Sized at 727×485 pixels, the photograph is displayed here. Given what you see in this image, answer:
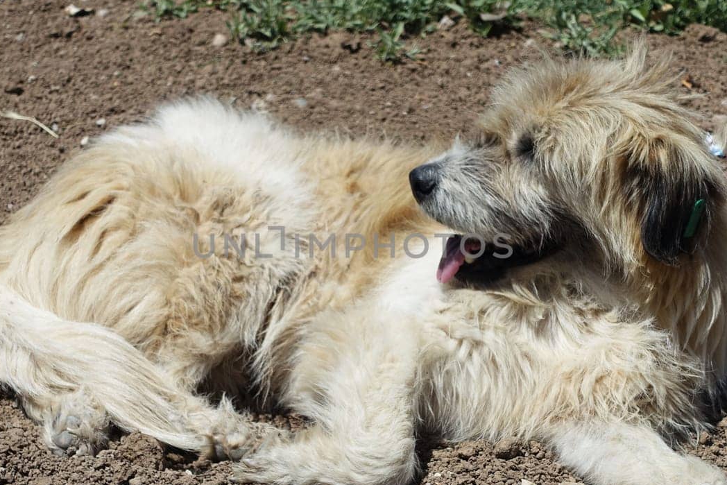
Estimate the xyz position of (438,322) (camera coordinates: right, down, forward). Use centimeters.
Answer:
(30, 33, 399)

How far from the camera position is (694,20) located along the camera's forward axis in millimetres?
6322

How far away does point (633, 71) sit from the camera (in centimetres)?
379

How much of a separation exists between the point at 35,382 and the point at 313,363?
3.77ft

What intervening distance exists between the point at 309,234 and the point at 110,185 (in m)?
0.93

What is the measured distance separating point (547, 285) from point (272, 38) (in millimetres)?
3122

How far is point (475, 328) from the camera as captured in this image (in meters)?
3.96

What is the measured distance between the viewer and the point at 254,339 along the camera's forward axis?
176 inches

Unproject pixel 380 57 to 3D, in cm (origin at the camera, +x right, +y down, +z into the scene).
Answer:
(11, -117, 623)

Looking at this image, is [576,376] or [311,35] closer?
[576,376]

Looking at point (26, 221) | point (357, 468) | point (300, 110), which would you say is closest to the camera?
point (357, 468)

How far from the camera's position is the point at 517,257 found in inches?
156

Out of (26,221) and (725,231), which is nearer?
(725,231)

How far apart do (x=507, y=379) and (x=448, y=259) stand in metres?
0.56

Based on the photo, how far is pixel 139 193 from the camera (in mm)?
4440

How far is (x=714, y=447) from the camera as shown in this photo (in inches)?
159

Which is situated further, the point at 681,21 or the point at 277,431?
the point at 681,21

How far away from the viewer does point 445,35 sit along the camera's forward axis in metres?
6.41

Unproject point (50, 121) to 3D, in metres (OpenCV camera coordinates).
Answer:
(-1.81, -0.70, 5.68)

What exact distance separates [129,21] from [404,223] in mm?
2909

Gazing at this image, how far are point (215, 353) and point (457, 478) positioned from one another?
123 centimetres

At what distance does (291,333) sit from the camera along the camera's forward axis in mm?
4484

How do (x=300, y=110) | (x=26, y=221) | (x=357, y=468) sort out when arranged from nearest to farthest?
(x=357, y=468) < (x=26, y=221) < (x=300, y=110)
